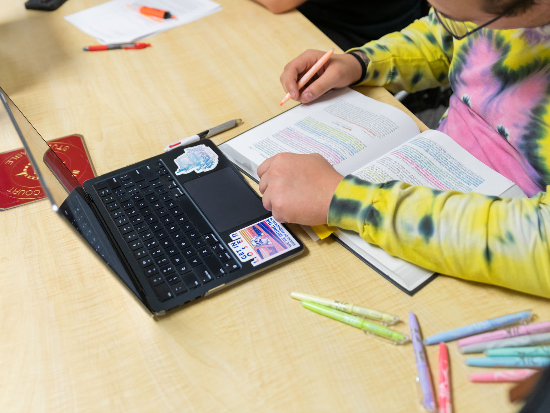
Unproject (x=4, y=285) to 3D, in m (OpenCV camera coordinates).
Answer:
(-0.35, 0.10, 0.61)

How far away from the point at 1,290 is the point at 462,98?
79cm

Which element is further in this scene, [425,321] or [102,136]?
[102,136]

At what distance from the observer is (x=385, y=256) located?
61cm

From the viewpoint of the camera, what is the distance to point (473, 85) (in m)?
0.82

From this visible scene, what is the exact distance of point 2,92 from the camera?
1.95 ft

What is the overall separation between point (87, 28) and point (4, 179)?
541 millimetres

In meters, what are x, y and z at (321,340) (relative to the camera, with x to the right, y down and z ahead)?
(0.05, 0.15, 0.53)

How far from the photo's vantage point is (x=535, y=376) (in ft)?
1.22

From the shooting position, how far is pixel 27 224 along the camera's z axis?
0.69 metres

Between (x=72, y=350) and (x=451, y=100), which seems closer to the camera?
(x=72, y=350)

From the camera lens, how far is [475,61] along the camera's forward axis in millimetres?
807

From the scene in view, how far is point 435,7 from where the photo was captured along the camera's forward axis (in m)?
0.62

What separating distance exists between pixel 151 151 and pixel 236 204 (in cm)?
21

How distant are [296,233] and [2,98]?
0.41m

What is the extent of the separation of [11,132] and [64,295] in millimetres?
421

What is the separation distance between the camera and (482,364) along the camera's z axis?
499 millimetres

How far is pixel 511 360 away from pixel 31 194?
0.70m

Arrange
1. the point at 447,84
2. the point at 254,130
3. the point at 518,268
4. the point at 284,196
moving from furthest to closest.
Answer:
the point at 447,84, the point at 254,130, the point at 284,196, the point at 518,268

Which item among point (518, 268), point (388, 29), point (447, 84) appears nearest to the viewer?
point (518, 268)

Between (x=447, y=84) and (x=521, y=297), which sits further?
(x=447, y=84)

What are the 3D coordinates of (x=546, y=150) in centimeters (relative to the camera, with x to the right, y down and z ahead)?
(39, -8, 68)

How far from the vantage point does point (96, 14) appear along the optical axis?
119 centimetres
